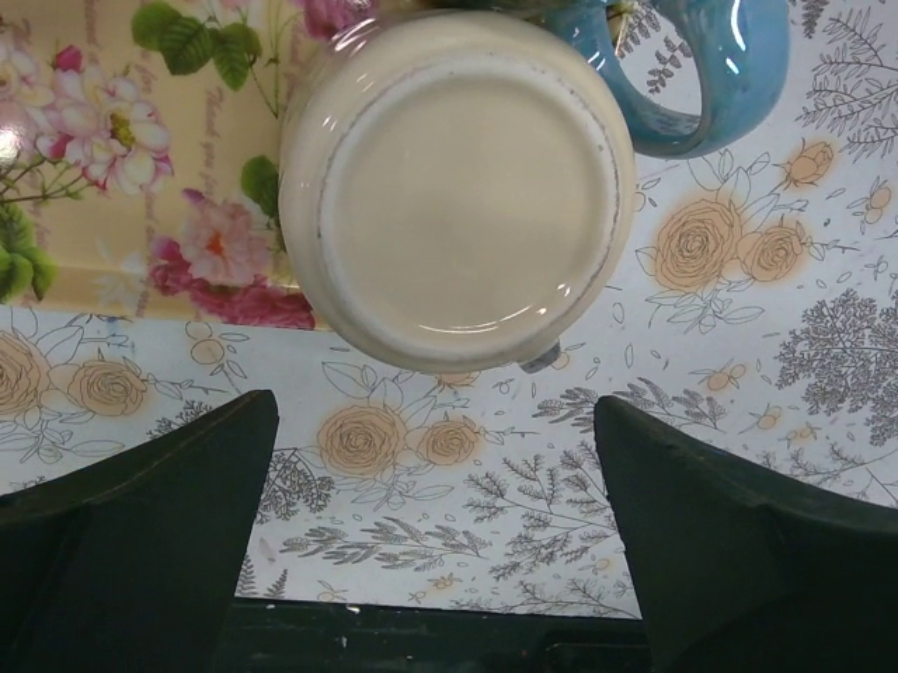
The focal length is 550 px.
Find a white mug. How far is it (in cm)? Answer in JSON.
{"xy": [459, 167], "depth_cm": 11.8}
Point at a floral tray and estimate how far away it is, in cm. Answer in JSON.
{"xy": [142, 108], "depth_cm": 17.5}
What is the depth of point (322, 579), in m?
0.29
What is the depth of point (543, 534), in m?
0.30
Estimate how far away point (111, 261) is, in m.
0.20
